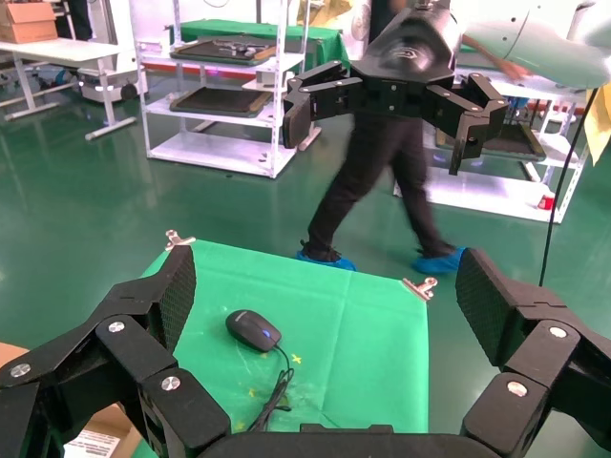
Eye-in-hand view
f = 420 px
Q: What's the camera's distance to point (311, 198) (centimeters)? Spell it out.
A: Two hundred thirty-eight centimetres
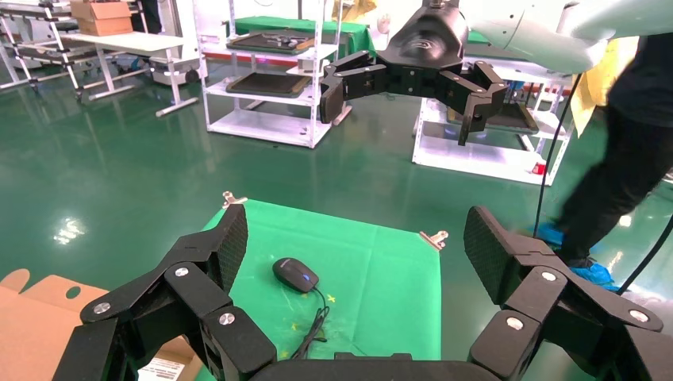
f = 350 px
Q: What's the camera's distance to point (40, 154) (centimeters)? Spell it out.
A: Two hundred twenty-seven centimetres
